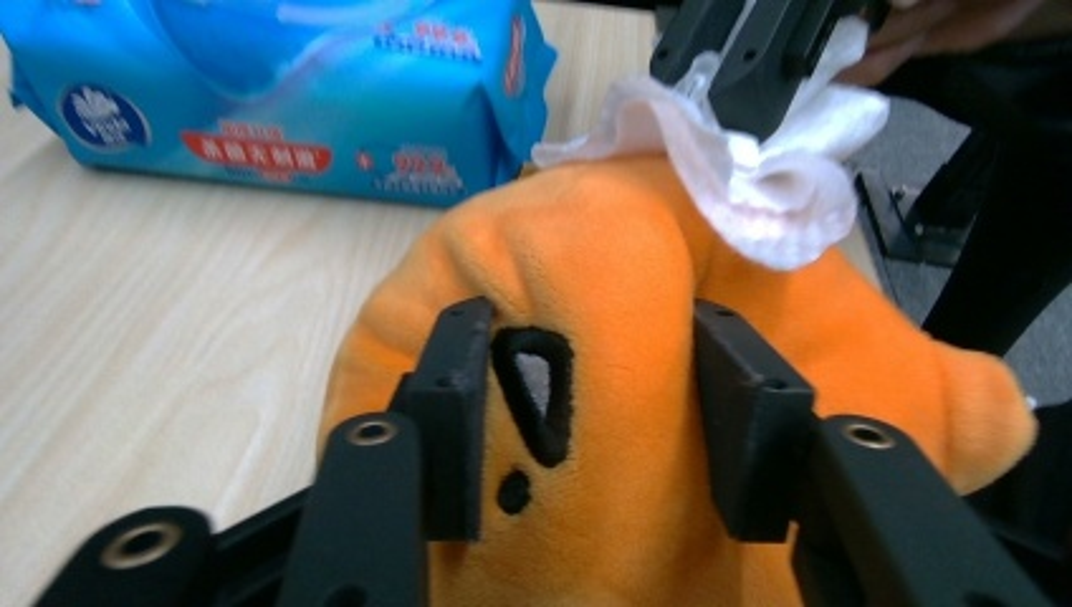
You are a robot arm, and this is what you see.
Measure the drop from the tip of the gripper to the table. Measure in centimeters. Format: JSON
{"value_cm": 7.5}
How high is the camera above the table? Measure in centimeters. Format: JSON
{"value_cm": 16.7}
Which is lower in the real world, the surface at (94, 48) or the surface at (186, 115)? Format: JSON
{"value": "surface at (186, 115)"}
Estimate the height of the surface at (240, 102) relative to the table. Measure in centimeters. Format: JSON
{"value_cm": 4.6}
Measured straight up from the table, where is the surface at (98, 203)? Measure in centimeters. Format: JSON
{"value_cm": 0.0}
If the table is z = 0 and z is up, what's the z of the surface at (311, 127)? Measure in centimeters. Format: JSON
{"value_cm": 3.9}
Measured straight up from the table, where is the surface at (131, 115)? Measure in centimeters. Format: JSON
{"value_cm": 3.6}
